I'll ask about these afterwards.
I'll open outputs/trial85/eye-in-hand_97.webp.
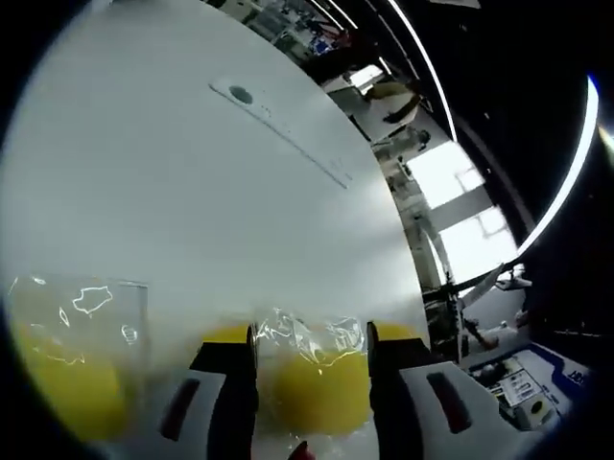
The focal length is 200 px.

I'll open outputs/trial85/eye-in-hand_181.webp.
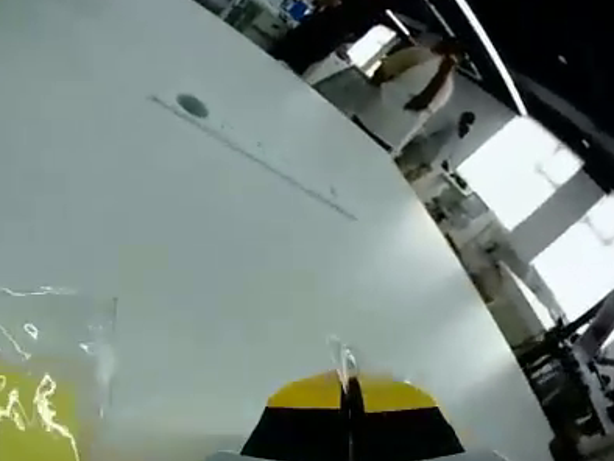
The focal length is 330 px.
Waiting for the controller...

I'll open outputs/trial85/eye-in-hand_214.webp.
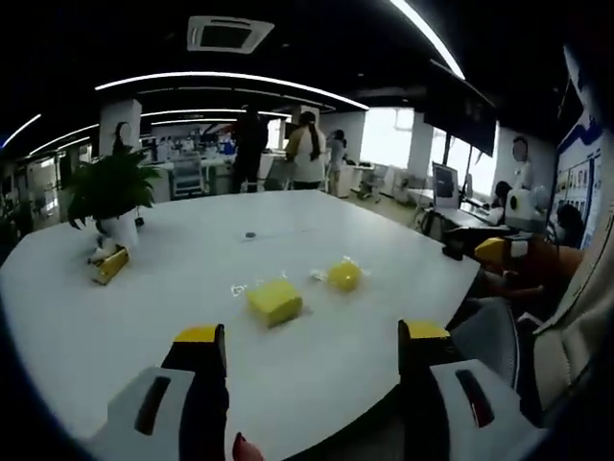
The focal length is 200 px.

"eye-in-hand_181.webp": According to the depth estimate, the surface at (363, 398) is 82 millimetres from the camera.
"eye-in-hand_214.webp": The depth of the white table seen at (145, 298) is 318 millimetres.
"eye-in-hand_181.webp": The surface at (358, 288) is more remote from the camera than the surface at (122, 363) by 193 millimetres.
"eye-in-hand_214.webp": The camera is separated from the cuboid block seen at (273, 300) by 350 millimetres.
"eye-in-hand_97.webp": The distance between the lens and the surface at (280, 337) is 136 millimetres.
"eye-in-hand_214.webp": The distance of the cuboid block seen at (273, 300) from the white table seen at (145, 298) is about 301 millimetres.
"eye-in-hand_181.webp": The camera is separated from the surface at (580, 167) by 3652 millimetres.
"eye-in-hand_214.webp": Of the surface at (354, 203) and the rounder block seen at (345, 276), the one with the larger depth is the surface at (354, 203).
